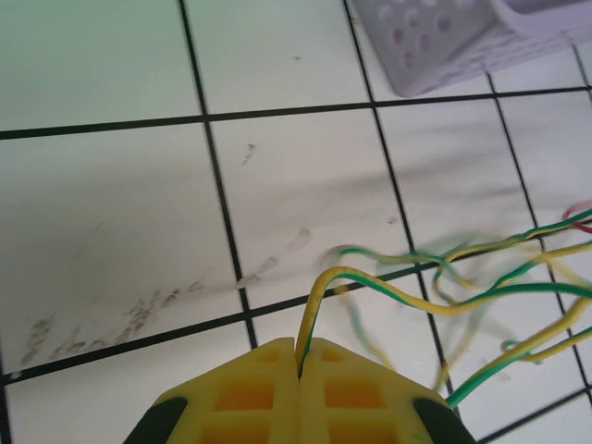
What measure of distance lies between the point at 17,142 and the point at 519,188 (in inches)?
11.19

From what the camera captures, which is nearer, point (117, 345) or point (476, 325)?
point (117, 345)

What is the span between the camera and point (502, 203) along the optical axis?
236 mm

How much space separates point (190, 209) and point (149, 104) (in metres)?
0.055

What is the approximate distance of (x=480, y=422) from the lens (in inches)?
7.91

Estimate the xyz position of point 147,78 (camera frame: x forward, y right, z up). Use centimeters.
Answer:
(18.0, -7.3, 7.2)

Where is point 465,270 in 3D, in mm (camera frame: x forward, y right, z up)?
(217, 102, -28)

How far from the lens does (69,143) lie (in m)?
0.163

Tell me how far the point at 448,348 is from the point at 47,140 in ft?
0.744

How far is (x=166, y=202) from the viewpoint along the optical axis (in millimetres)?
172

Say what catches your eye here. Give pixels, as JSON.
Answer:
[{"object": "yellow-and-green cable", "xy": [326, 275]}]

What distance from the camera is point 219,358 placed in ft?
0.545

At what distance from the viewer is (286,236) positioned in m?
0.187

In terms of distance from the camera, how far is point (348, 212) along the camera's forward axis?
7.87 inches

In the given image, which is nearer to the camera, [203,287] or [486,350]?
[203,287]

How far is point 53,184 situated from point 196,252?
0.068 metres

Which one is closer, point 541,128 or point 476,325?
point 476,325

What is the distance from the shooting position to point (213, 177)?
0.181 metres
